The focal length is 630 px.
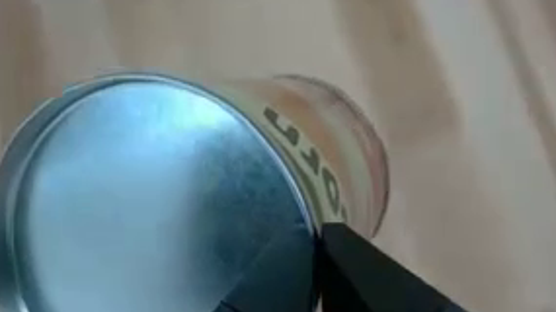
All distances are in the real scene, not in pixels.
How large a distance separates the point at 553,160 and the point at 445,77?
6.7cm

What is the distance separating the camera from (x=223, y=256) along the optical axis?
0.12 meters

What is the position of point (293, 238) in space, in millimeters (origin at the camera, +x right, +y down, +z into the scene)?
(2, 13, 99)

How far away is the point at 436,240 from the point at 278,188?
225 millimetres

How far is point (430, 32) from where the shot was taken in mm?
340

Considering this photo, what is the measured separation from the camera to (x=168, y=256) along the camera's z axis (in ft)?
0.39

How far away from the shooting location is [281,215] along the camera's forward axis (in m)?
0.11

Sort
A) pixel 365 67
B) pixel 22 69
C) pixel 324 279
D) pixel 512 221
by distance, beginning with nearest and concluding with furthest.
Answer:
pixel 324 279
pixel 512 221
pixel 365 67
pixel 22 69

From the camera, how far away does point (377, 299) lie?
0.08 metres

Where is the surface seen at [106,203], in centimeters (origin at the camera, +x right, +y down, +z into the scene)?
(-3.3, 0.9, 12.1)

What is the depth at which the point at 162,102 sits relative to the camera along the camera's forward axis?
116 millimetres

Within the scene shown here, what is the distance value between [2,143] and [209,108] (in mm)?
307

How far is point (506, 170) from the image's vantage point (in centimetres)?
31.9

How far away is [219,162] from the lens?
11.6cm

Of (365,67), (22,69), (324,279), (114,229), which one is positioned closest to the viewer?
(324,279)

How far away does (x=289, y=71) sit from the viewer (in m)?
0.35

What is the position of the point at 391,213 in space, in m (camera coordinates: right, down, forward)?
(0.057, 0.029, 0.326)

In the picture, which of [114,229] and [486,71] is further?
[486,71]

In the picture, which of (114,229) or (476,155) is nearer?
(114,229)

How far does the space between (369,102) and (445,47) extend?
0.161ft

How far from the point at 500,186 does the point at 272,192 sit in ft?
0.77

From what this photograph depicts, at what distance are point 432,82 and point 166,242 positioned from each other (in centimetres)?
24.4

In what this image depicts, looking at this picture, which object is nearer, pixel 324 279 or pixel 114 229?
pixel 324 279
